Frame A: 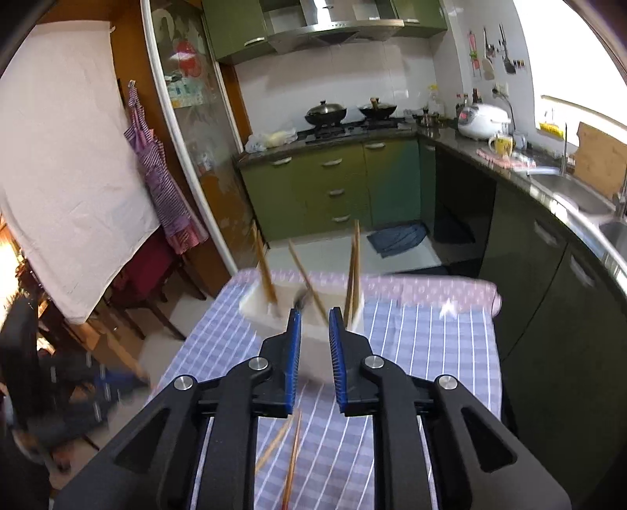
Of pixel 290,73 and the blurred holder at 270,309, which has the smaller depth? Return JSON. {"value": "blurred holder at 270,309"}
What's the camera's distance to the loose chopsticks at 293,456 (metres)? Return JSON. {"value_m": 0.246}
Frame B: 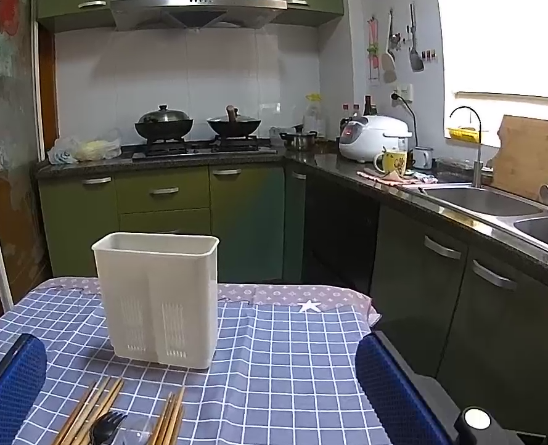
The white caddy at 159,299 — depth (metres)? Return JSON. {"value_m": 0.413}
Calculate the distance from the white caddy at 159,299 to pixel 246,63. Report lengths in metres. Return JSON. {"value_m": 2.173}
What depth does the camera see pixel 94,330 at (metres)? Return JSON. {"value_m": 0.504}
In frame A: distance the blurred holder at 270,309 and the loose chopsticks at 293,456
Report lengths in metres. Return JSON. {"value_m": 0.214}
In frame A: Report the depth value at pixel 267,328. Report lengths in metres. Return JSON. {"value_m": 0.270}
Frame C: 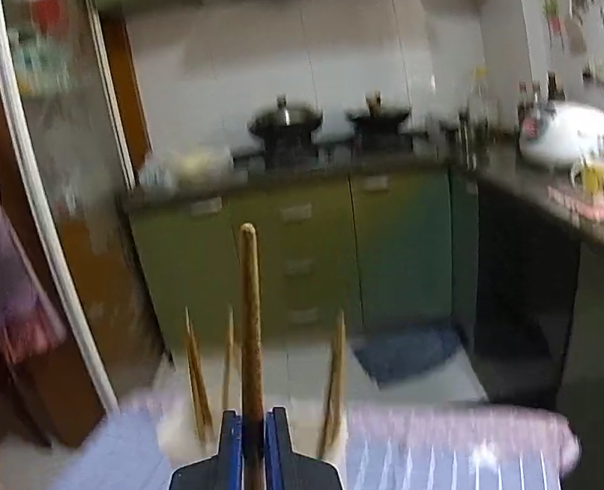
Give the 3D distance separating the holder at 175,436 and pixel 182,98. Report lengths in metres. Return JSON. {"value_m": 2.022}
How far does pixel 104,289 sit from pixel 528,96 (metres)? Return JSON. {"value_m": 1.842}
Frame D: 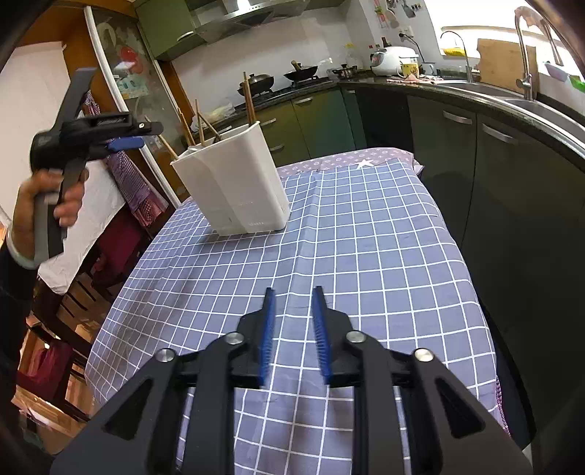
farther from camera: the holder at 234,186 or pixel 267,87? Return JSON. {"value": "pixel 267,87"}
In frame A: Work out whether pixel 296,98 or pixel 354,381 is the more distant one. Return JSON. {"value": "pixel 296,98"}
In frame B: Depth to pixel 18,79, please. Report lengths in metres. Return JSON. {"value_m": 1.404}
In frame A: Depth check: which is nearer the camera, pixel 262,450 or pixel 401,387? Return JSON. {"value": "pixel 401,387"}
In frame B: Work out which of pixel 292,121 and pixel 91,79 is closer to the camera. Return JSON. {"value": "pixel 91,79"}
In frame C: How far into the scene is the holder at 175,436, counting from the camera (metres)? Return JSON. {"value_m": 0.340}
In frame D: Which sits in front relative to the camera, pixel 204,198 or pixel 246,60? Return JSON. {"value": "pixel 204,198"}
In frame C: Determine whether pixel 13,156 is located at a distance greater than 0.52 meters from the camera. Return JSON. {"value": true}
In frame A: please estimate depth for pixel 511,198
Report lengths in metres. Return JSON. {"value_m": 0.600}
